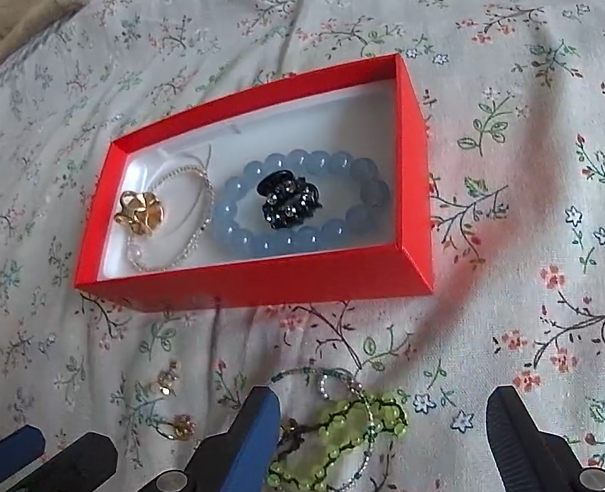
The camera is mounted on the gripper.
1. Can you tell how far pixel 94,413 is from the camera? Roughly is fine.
Looks like 25 centimeters.
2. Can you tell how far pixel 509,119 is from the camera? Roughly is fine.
Looks like 21 centimeters.
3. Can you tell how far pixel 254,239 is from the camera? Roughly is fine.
Looks like 19 centimeters.
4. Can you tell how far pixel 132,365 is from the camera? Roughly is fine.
Looks like 25 centimeters.
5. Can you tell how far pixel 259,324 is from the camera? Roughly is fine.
Looks like 22 centimeters.
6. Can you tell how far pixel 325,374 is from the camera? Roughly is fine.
Looks like 19 centimeters.
